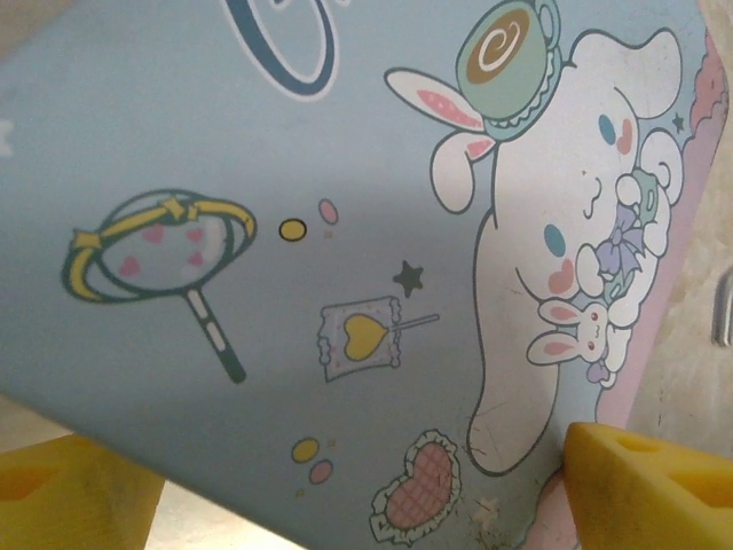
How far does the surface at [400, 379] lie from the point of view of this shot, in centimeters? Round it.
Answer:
8
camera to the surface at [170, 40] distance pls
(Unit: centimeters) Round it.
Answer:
6
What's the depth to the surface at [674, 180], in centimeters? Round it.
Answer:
12
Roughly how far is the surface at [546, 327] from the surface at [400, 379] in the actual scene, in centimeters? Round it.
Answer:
4
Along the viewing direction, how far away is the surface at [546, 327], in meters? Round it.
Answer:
0.10
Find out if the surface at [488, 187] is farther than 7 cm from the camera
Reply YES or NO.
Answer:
YES
